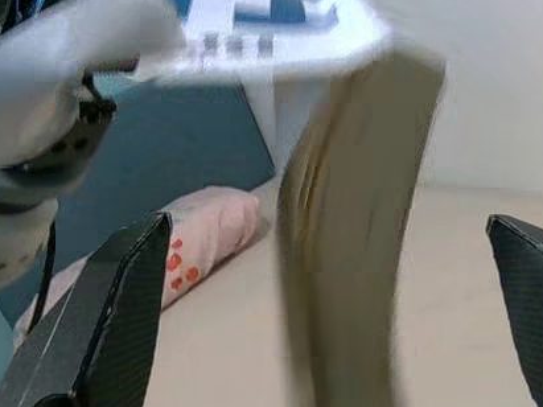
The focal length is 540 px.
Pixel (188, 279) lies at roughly 43 inches from the camera.
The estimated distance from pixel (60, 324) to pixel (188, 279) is 41 inches.
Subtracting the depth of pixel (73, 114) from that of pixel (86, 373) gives -5 inches.
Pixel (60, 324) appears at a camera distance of 3 inches.
